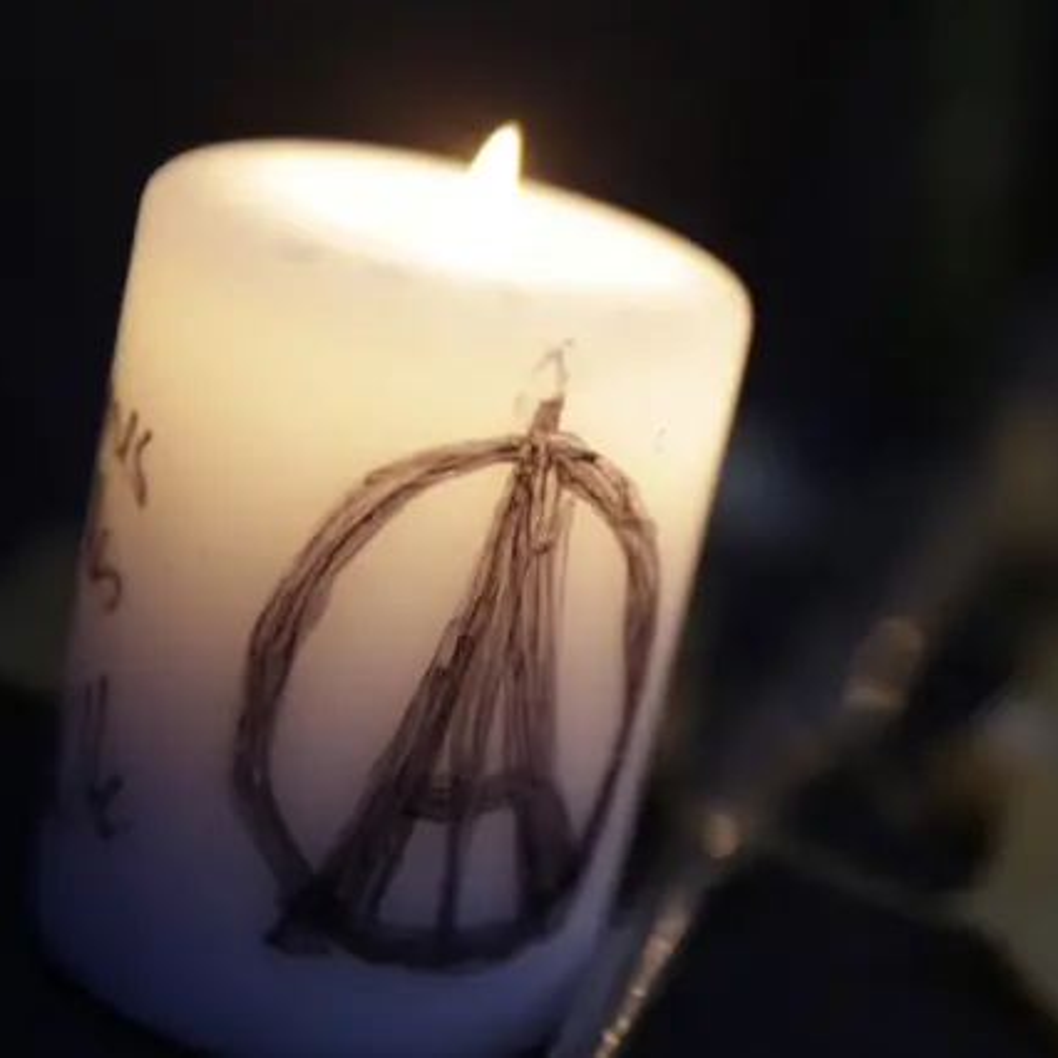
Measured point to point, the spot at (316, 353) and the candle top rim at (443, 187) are 5.4 cm apart.
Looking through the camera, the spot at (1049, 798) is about 47.8 cm away.
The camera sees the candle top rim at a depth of 43.0 cm.
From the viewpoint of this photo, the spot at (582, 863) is 41.9 cm away.
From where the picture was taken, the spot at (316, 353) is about 38.2 cm away.
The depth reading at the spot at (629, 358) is 39.2 cm.
